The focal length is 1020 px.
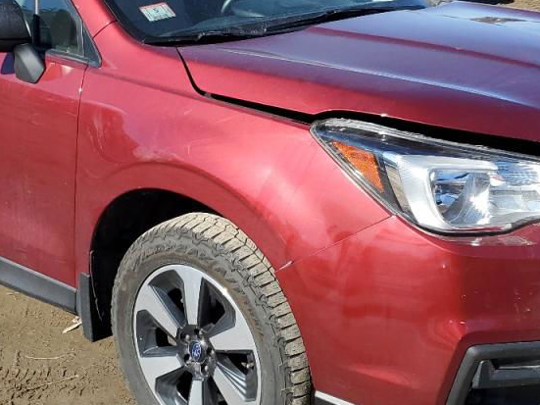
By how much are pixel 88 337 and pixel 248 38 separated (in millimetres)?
1168

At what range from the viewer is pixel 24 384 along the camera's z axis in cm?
385

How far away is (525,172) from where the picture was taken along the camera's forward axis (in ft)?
8.71

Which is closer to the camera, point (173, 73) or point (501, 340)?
point (501, 340)

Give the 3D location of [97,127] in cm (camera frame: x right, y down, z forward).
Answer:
(-55, -24, 319)

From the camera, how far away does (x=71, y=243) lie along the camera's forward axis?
11.2 feet

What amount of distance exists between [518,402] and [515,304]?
293 mm

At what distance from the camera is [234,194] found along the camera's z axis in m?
2.81

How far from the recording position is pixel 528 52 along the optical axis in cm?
315

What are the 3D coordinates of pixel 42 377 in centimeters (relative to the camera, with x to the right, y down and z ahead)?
(-87, 67, 391)

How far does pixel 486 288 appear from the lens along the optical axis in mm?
2557

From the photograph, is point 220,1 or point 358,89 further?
point 220,1

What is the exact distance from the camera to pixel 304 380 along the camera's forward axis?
111 inches

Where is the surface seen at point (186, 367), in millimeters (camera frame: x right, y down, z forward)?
(-259, 508, 3171)

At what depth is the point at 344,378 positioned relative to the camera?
2.73 m

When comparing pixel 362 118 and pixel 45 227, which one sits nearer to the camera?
pixel 362 118

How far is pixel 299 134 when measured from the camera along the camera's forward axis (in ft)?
8.95

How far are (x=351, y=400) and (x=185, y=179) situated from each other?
0.77m

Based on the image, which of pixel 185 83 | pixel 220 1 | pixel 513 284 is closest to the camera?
pixel 513 284

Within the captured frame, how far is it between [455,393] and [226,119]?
96 cm

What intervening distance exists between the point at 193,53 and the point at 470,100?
2.92 ft

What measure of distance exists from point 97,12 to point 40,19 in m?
0.27

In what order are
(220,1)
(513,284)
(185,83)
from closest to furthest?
(513,284) → (185,83) → (220,1)
